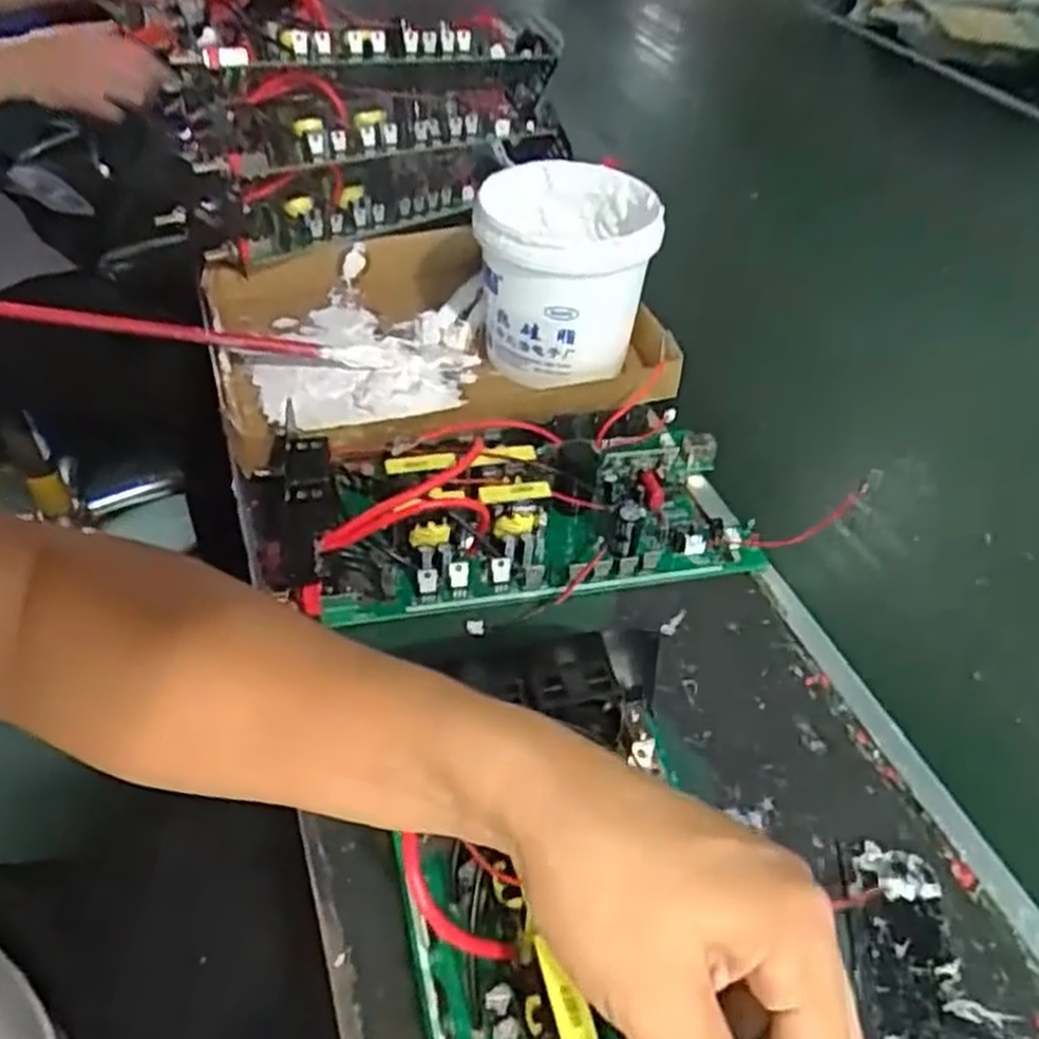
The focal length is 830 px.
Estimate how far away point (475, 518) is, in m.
0.459
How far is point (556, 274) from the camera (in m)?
0.533
